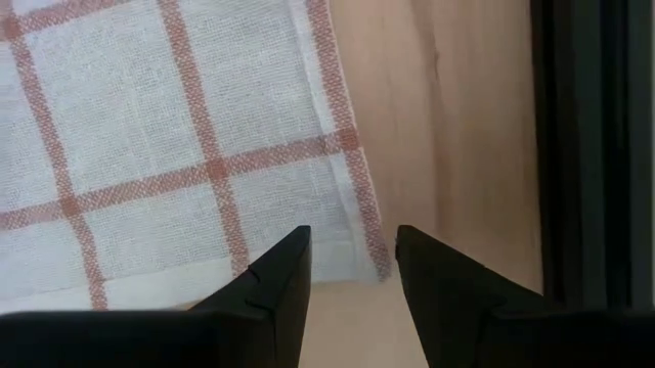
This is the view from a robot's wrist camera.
Operator: How much distance separates the camera from the point at (420, 77)?
Robot: approximately 106 mm
Operator: Nearer to camera: the point at (503, 312), or the point at (115, 75)?
Robot: the point at (503, 312)
Operator: Can you tell how far the point at (516, 271) is from the camera?
Robot: approximately 112 mm
Operator: If you measured straight from the point at (141, 131) to the point at (516, 271) with a ruler, what would you get?
Robot: approximately 138 mm
Operator: Length of the straight line joining the point at (441, 191) and the point at (420, 77)?
Robot: approximately 38 mm
Operator: For the log: distance between the point at (115, 75) and the point at (503, 312)?
Robot: approximately 132 mm
Operator: Less than 300 mm between the lens and the point at (441, 191)? Write 1 for yes and 0 for no.
Robot: 1
